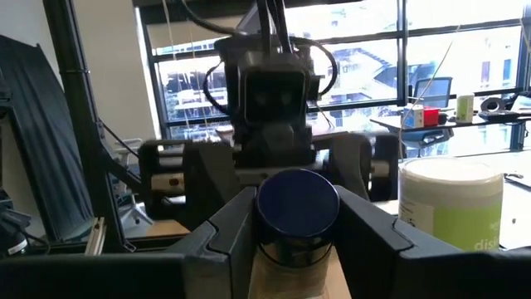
Grasp planning: width of the dark round cap at 297,198? Answer: about 27 mm
Say the depth of the dark round cap at 297,198. Answer: about 88 mm
